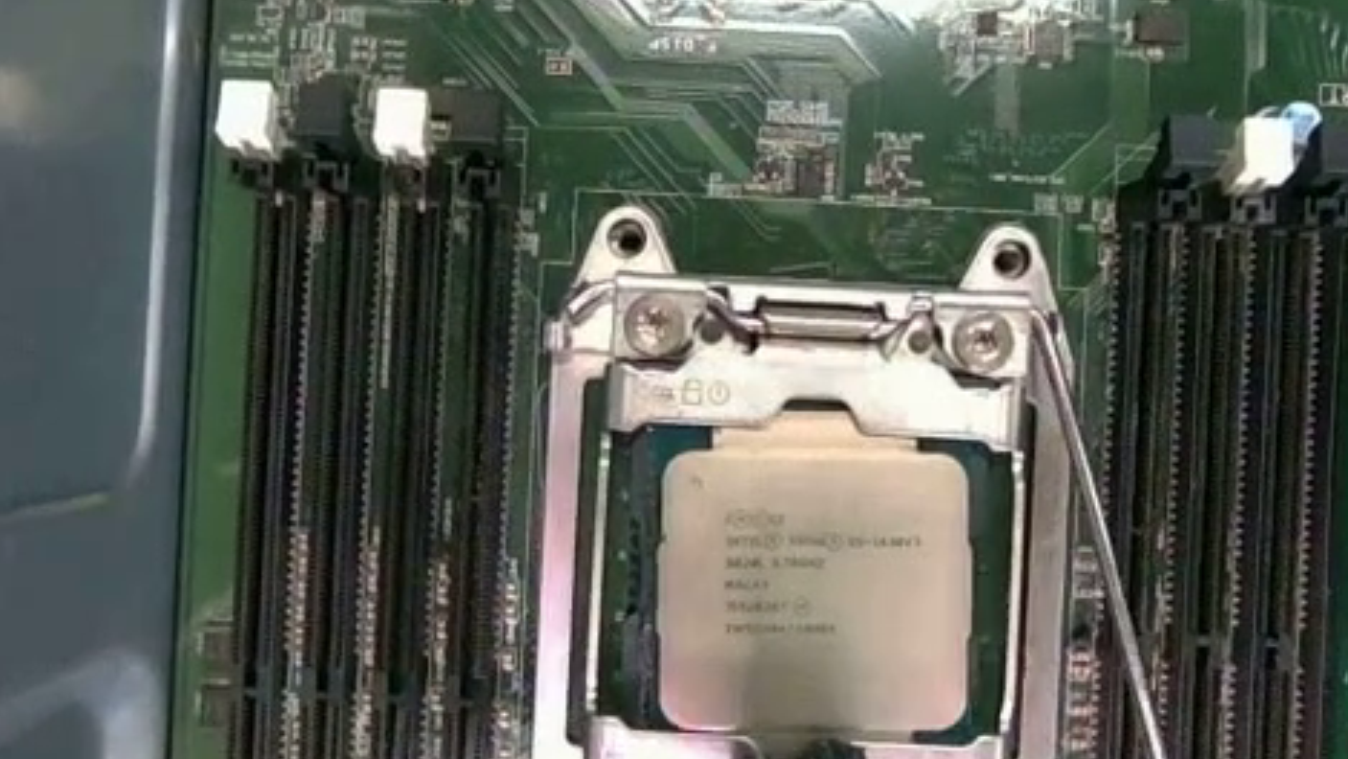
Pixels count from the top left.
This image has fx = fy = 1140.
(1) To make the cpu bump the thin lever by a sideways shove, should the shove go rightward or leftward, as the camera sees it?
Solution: rightward
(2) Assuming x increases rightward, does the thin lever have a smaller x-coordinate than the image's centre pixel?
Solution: no
